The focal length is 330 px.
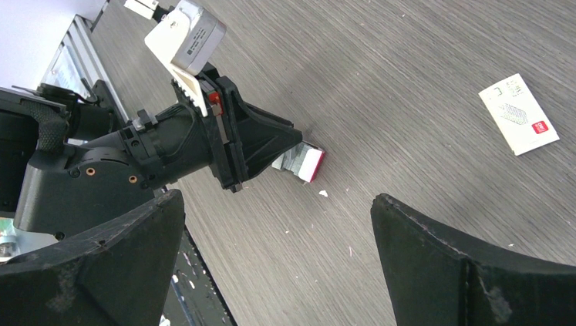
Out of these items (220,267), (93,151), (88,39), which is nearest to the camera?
(93,151)

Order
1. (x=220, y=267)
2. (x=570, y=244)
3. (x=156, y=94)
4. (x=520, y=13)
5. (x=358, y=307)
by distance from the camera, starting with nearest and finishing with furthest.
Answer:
(x=570, y=244) < (x=520, y=13) < (x=358, y=307) < (x=220, y=267) < (x=156, y=94)

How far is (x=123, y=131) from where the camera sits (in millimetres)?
257

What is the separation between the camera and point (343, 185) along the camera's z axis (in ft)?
1.138

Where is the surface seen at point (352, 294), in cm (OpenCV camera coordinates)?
(6.4, 13.0, 33.0)

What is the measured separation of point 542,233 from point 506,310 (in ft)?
0.821

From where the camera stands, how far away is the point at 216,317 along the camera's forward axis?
0.420 m

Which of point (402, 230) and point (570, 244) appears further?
point (570, 244)

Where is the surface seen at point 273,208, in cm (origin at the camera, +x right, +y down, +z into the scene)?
(-1.7, 5.3, 39.1)

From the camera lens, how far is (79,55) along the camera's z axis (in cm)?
68.0

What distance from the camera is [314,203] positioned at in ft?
1.189

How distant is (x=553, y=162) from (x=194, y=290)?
41.5cm

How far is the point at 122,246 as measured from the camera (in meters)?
0.092

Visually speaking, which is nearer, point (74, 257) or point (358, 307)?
point (74, 257)

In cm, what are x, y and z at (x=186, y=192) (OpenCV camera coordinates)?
(-14.3, 4.2, 47.2)

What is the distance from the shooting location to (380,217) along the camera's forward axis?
137 mm

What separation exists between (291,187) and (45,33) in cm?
68.9

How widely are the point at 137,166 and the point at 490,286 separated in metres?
0.229

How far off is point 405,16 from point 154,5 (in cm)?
23.4

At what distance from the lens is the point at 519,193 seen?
26.6 centimetres

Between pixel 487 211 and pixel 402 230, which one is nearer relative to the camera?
pixel 402 230

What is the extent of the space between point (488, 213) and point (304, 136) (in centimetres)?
19.3

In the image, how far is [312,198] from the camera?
14.35 inches
